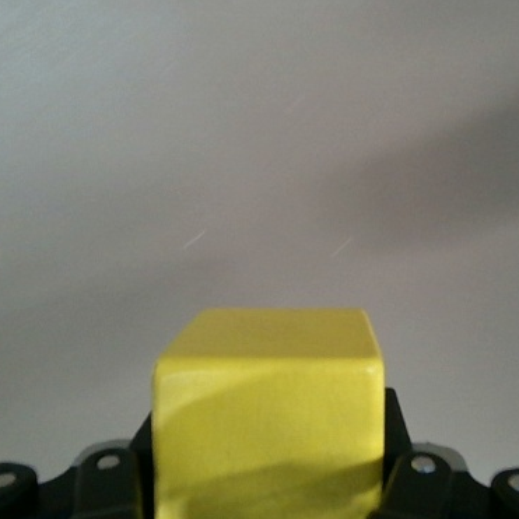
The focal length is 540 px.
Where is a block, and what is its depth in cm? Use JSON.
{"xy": [267, 407], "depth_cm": 11.8}
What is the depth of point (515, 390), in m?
0.381
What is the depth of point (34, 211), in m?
0.321
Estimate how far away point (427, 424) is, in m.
0.394
